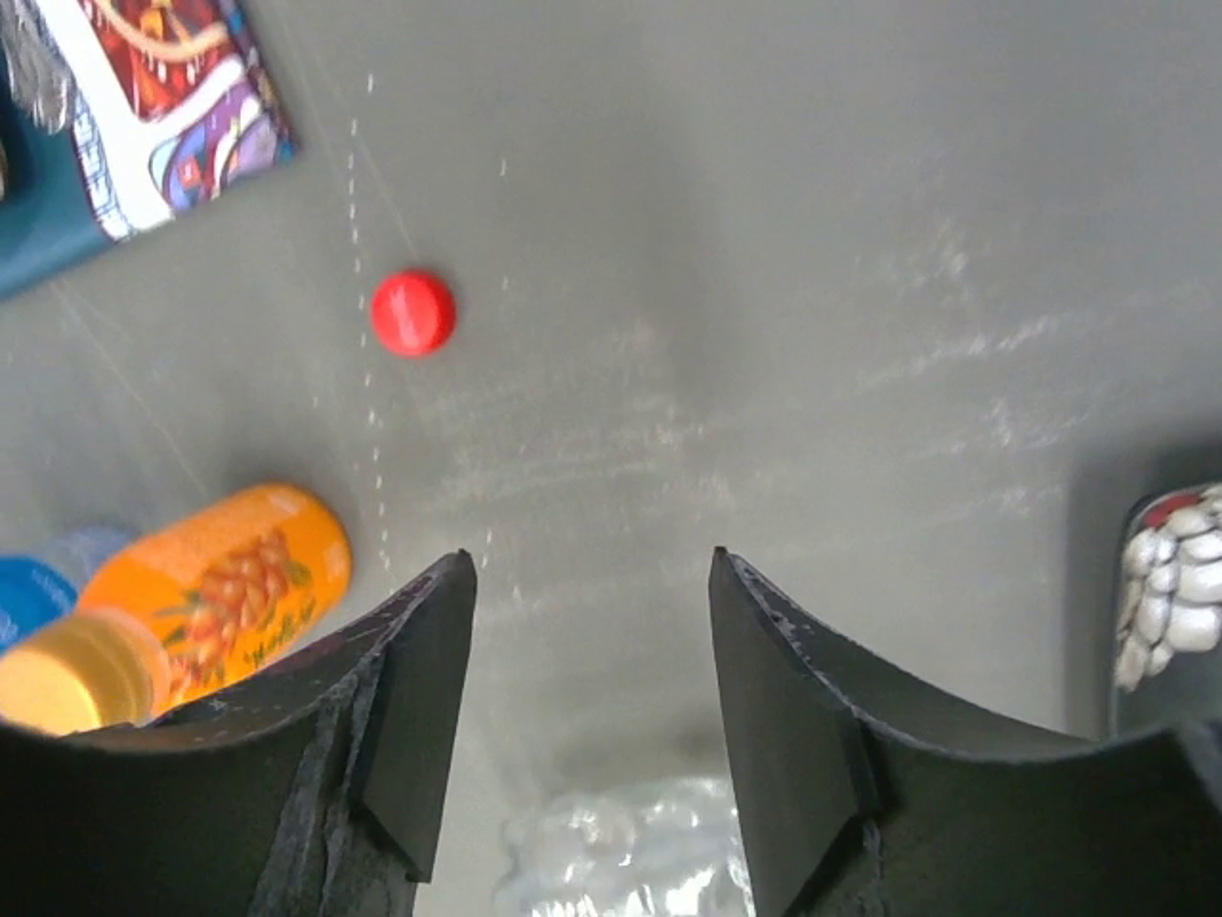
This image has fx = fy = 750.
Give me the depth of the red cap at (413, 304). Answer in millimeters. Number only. 269
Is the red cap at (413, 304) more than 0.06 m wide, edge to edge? no
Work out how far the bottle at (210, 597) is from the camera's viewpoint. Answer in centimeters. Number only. 24.8
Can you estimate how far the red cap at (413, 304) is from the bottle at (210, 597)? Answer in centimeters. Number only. 12.1
